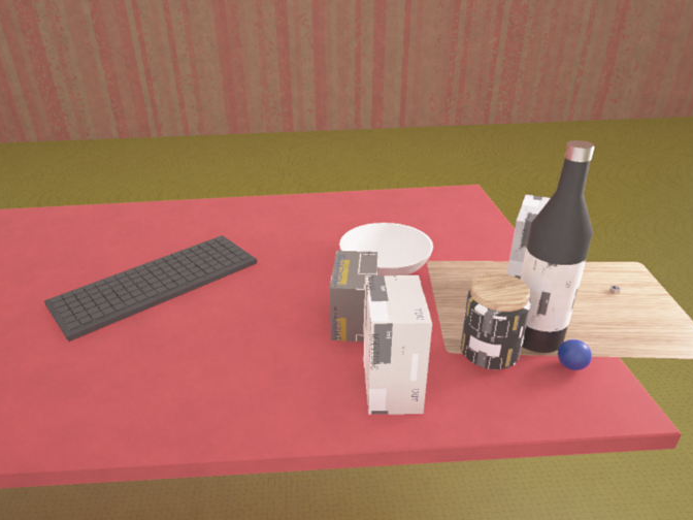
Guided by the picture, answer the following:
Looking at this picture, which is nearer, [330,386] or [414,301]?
[414,301]

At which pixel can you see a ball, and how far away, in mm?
(574, 354), 737 mm

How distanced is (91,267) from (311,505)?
0.77 metres

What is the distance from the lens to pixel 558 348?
795 mm

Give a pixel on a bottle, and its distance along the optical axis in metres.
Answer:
[558,254], 0.708 metres

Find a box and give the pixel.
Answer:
(350,293)

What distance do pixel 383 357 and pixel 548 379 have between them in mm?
261

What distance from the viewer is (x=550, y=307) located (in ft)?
2.46

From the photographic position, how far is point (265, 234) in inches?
43.80

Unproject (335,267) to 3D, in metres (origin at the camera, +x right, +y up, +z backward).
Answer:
(-0.017, -0.012, -0.810)

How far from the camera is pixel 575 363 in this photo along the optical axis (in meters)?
0.74

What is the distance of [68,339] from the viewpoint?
80.2 cm

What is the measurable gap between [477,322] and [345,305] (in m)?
0.19

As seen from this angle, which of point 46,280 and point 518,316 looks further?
point 46,280

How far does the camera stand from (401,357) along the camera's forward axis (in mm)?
638

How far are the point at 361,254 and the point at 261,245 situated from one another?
11.97 inches

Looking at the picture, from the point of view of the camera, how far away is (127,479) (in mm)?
624

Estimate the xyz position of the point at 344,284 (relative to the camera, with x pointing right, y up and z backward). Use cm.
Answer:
(-0.3, -3.5, -77.0)

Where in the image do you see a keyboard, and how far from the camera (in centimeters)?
(145, 286), 91.4 centimeters

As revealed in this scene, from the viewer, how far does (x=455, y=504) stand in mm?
1294

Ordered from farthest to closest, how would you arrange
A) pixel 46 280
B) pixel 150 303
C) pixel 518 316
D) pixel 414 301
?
1. pixel 46 280
2. pixel 150 303
3. pixel 518 316
4. pixel 414 301
